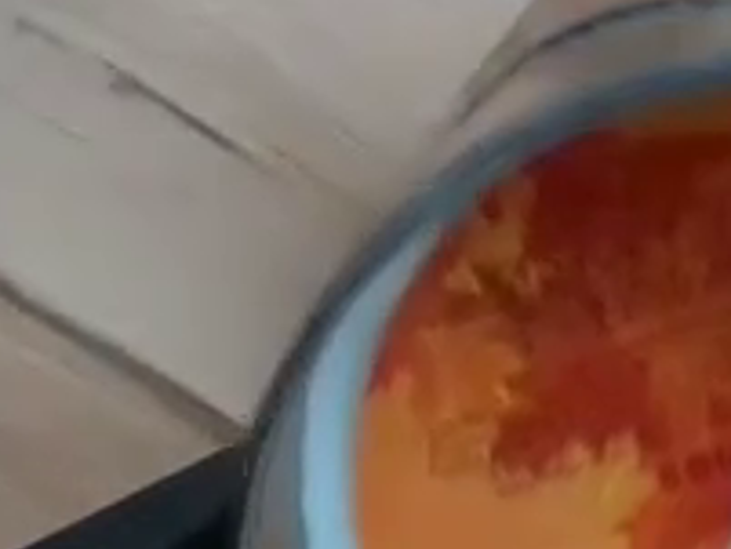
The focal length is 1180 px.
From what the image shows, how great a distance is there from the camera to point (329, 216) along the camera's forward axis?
0.541 feet

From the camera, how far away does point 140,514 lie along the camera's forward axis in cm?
8.9

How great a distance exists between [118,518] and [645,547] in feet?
0.130

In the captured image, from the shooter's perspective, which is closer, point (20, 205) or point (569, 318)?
point (569, 318)

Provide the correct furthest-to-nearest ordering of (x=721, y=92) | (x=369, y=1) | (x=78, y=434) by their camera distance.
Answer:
1. (x=78, y=434)
2. (x=369, y=1)
3. (x=721, y=92)

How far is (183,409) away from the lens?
0.176 m

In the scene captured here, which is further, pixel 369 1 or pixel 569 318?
pixel 369 1

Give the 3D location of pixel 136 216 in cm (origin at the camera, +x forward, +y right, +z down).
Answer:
(17.0, -2.9, -0.8)

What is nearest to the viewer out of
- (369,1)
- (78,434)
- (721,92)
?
(721,92)

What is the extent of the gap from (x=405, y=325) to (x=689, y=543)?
1.15 inches

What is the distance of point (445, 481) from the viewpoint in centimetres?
9.5

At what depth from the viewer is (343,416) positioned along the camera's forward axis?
9.3cm

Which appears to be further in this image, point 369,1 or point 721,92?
point 369,1

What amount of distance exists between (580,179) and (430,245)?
0.012 m

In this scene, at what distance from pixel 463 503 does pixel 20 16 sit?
101 mm

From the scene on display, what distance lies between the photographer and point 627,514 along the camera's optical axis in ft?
0.306

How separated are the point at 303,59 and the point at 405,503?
80 mm

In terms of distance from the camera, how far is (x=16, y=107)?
169mm

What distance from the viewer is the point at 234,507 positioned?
0.278 feet

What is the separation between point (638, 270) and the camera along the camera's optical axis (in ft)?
0.286

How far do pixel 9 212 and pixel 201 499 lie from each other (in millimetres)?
92

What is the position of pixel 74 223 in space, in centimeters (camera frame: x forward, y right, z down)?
(17.2, -3.7, -0.7)

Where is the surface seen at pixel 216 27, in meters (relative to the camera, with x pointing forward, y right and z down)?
(0.161, -0.018, -0.032)
